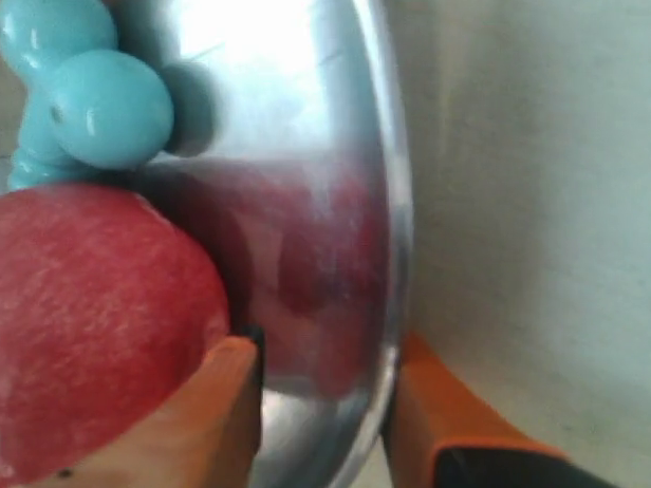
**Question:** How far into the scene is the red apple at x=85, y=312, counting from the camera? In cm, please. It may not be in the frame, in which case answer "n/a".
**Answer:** 10.6 cm

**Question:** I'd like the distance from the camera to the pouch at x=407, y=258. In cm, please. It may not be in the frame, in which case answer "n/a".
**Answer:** n/a

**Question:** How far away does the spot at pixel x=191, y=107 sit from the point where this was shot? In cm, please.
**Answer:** 13.2 cm

